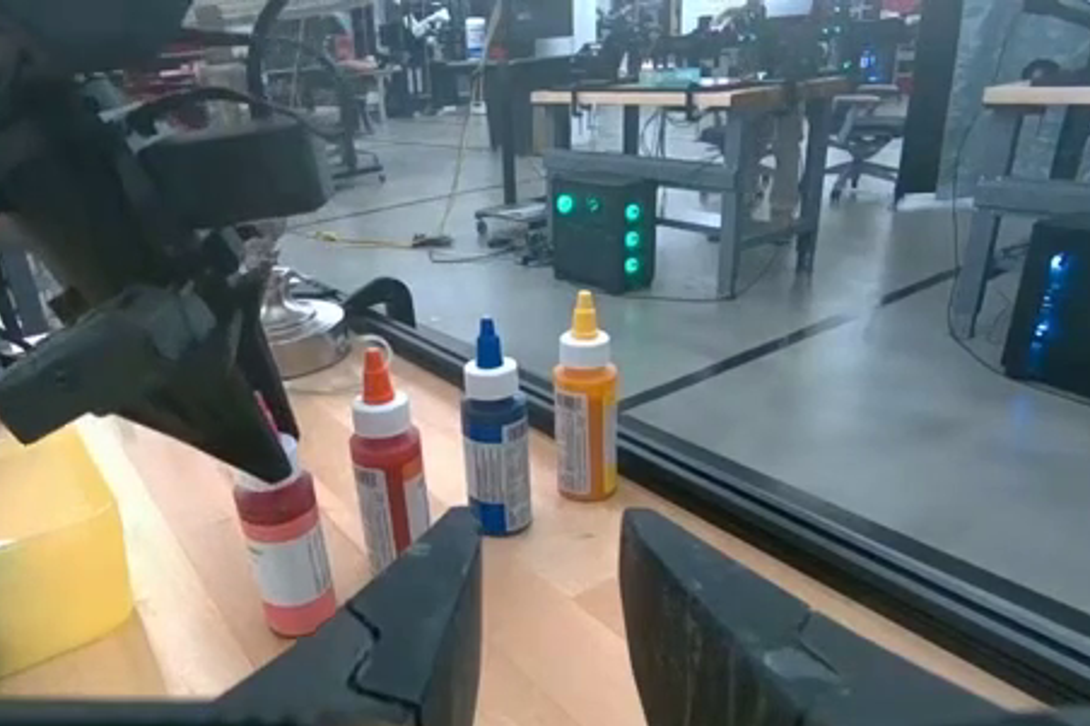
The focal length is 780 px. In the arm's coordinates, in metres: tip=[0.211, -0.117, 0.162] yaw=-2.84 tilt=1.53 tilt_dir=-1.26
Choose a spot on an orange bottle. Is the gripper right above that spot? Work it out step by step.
Orange bottle: pixel (584, 423)
Spot straight below the gripper: below the picture
Error right in the picture ≈ 0.047 m
Error up in the picture ≈ 0.314 m
Picture right, in the arm's axes = (cos(yaw), sin(yaw)) = (cos(-2.84), sin(-2.84)) = (-0.955, -0.297)
Picture up, in the arm's axes = (-sin(yaw), cos(yaw)) = (0.297, -0.955)
Move = error right × picture right + error up × picture up = 0.047 × (-0.955, -0.297) + 0.314 × (0.297, -0.955) = (0.048, -0.314) m
New position = tip + move = (0.211, -0.117) + (0.048, -0.314) = (0.259, -0.431) m
Length of the move = √(0.048² + (-0.314)²) = 0.318 m
Lined up (within 0.02 m)? 0.318 ≥ 0.02, so no
